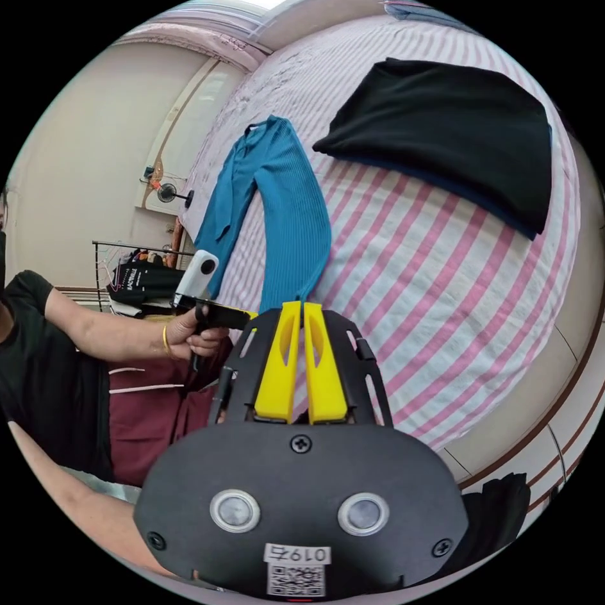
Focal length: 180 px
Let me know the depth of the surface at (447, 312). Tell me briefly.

Approximately 7.7 inches.

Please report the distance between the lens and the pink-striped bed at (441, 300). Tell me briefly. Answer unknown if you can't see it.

Looks like 7.9 inches.

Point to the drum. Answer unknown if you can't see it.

unknown

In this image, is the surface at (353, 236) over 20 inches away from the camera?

nope

